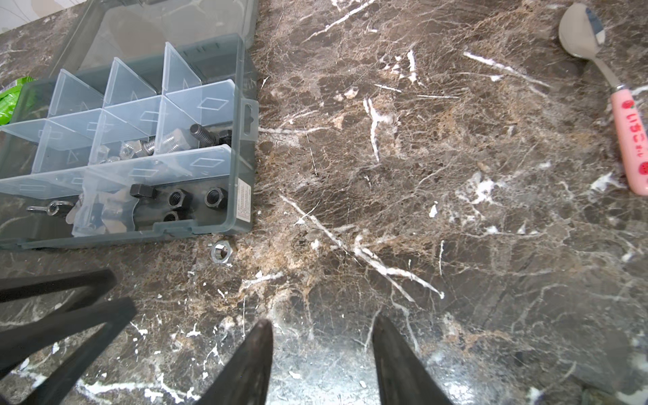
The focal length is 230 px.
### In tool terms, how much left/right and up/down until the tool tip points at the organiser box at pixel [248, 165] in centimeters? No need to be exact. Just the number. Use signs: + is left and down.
7, -1

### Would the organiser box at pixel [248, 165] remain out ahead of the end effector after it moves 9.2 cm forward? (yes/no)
yes

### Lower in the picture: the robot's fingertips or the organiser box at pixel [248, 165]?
the robot's fingertips

